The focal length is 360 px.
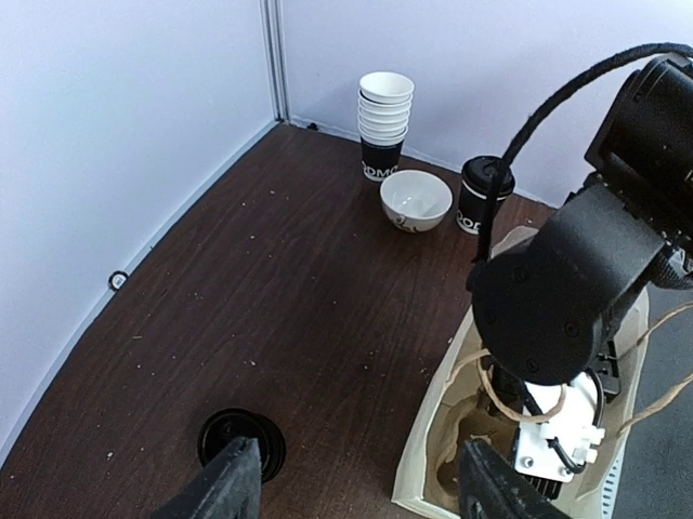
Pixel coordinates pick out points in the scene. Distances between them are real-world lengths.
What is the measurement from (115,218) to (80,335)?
208mm

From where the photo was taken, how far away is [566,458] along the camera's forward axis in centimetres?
15.9

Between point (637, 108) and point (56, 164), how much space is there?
60.9 cm

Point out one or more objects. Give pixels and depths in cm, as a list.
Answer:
- black lid (226, 426): 36.5 cm

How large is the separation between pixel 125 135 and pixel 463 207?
567 mm

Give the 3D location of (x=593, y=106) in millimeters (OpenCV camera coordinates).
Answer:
(436, -302, 525)

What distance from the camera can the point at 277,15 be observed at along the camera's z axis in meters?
0.635

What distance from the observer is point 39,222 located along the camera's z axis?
380mm

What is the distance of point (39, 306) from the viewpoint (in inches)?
16.28

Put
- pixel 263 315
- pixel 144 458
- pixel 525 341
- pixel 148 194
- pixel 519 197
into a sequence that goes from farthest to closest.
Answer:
pixel 519 197
pixel 148 194
pixel 263 315
pixel 144 458
pixel 525 341

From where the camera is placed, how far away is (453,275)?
1.836ft

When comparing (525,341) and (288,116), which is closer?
(525,341)

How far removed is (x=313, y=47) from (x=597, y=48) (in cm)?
56.1

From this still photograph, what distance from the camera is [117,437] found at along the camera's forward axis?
39.2cm

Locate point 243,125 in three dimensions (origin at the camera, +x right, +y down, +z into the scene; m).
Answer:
(-0.253, -0.324, 0.743)

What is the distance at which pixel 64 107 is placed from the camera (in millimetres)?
353

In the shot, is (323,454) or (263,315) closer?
(323,454)

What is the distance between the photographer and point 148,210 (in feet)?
1.921
